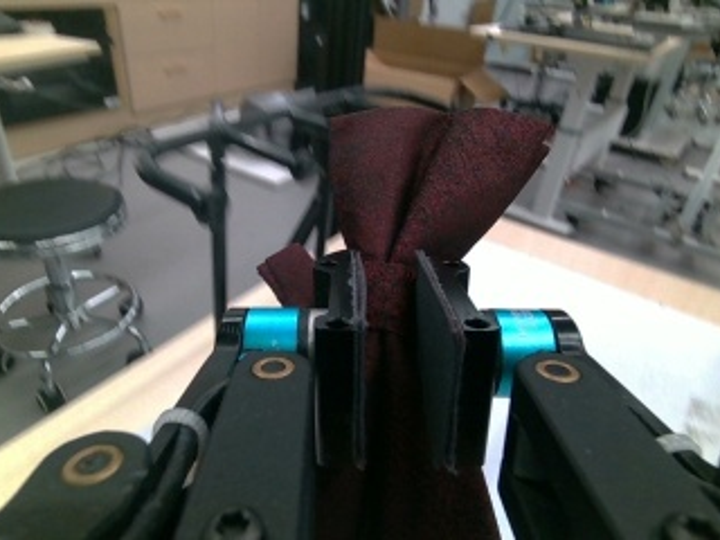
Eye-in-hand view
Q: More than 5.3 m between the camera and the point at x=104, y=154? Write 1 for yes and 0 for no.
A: 0
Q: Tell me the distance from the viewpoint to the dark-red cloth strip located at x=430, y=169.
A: 0.11 m
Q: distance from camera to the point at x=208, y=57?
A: 2.78 m
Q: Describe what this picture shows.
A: A black gripper with blue-green parts is around a dark red piece of cloth at a light table, with a round stool, desks and a cardboard box in the room behind.
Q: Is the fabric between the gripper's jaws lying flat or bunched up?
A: It is bunched up, fanning out above the jaws.
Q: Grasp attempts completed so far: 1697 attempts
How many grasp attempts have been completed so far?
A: 1697 grasp attempts have been completed so far.
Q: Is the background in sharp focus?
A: No, the background is blurry.
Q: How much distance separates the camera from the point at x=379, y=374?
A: 0.09 m
